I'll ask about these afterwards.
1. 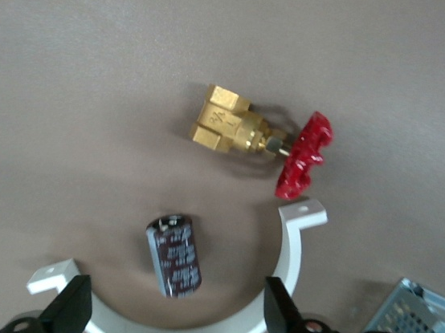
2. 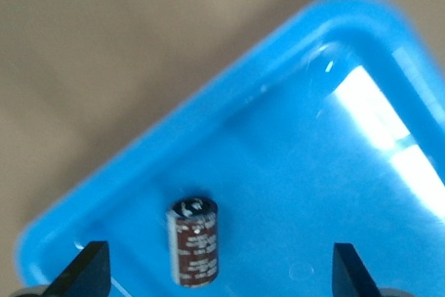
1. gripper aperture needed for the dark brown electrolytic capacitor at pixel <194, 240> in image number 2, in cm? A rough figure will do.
3
